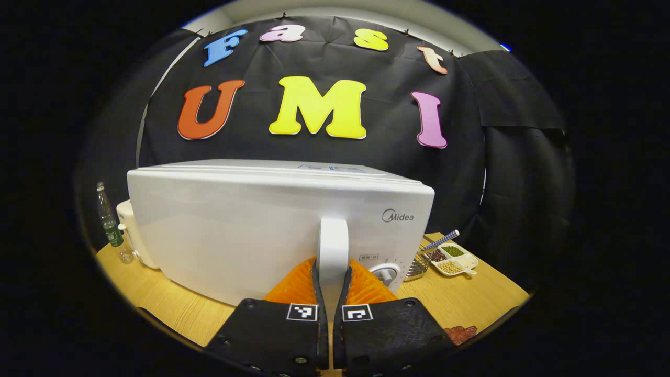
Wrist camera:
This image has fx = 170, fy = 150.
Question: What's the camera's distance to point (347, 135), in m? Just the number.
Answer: 0.560

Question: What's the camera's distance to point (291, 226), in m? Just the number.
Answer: 0.121

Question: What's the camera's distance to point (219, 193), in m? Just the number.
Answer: 0.109

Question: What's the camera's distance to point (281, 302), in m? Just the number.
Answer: 0.070

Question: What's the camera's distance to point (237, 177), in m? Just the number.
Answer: 0.111

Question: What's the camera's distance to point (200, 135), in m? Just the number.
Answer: 0.446

